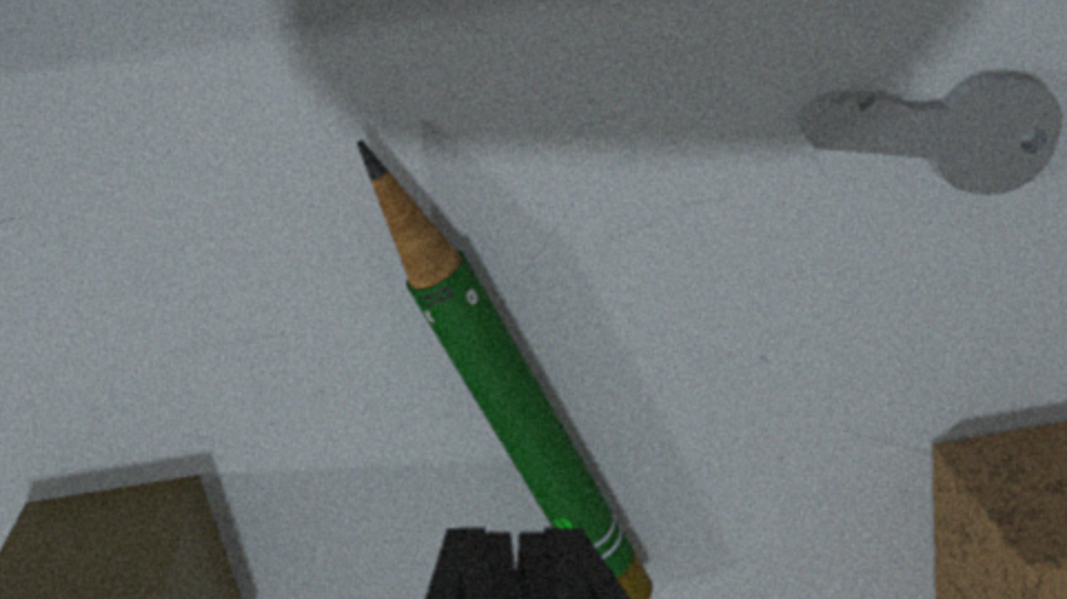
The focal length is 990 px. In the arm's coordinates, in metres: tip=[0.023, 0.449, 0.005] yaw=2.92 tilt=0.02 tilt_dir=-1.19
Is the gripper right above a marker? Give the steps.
Marker: pixel (502, 380)
Spot straight below the gripper: (466, 188)
Gap right in the image ≈ 0.006 m
Gap up in the image ≈ -0.030 m
Image right, in the arm's axes = (cos(yaw), sin(yaw)) = (cos(2.92), sin(2.92)) = (-0.976, 0.220)
Image up, in the arm's axes = (-sin(yaw), cos(yaw)) = (-0.220, -0.976)
Move = gap right * image right + gap up * image up = 0.006 * (-0.976, 0.220) + (-0.030) * (-0.220, -0.976) = (0.001, 0.031) m
Target = tip + move = (0.023, 0.449) + (0.001, 0.031) = (0.024, 0.480) m
Distance to move = sqrt(0.001^2 + 0.031^2) = 0.031 m
Lined up (within 0.02 m)? 0.031 >= 0.02, so no
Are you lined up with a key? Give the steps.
Key: pixel (950, 132)
Spot straight below the gripper: (466, 188)
Gap right in the image ≈ 0.075 m
Gap up in the image ≈ 0.011 m
Image right, in the arm's axes = (cos(yaw), sin(yaw)) = (cos(2.92), sin(2.92)) = (-0.976, 0.220)
Image up, in the arm's axes = (-sin(yaw), cos(yaw)) = (-0.220, -0.976)
Move = gap right * image right + gap up * image up = 0.075 * (-0.976, 0.220) + 0.011 * (-0.220, -0.976) = (-0.076, 0.006) m
Target = tip + move = (0.023, 0.449) + (-0.076, 0.006) = (-0.053, 0.455) m
Distance to move = sqrt((-0.076)^2 + 0.006^2) = 0.076 m
Lined up (within 0.02 m)? 0.076 >= 0.02, so no
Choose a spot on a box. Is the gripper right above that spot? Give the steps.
Box: pixel (1030, 577)
Spot straight below the gripper: (466, 188)
Gap right in the image ≈ 0.088 m
Gap up in the image ≈ -0.052 m
Image right, in the arm's axes = (cos(yaw), sin(yaw)) = (cos(2.92), sin(2.92)) = (-0.976, 0.220)
Image up, in the arm's axes = (-sin(yaw), cos(yaw)) = (-0.220, -0.976)
Move = gap right * image right + gap up * image up = 0.088 * (-0.976, 0.220) + (-0.052) * (-0.220, -0.976) = (-0.074, 0.070) m
Target = tip + move = (0.023, 0.449) + (-0.074, 0.070) = (-0.051, 0.519) m
Distance to move = sqrt((-0.074)^2 + 0.070^2) = 0.102 m
Lined up (within 0.02 m)? 0.102 >= 0.02, so no
